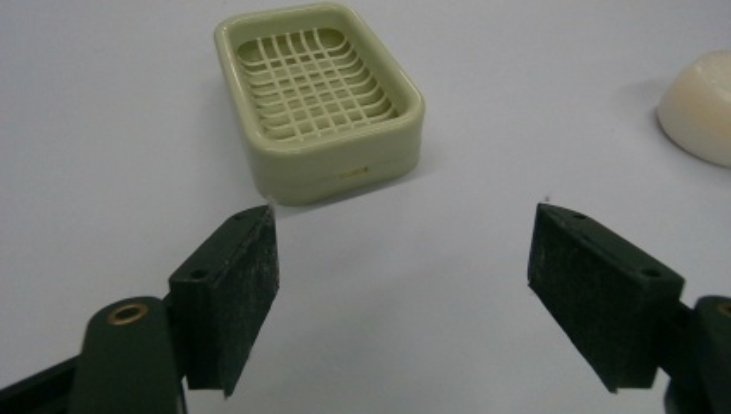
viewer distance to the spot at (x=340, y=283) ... 15 cm
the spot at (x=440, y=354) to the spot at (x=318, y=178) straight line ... 9 cm
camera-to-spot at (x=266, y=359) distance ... 13 cm
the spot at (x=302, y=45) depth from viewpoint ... 23 cm
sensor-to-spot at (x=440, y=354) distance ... 14 cm
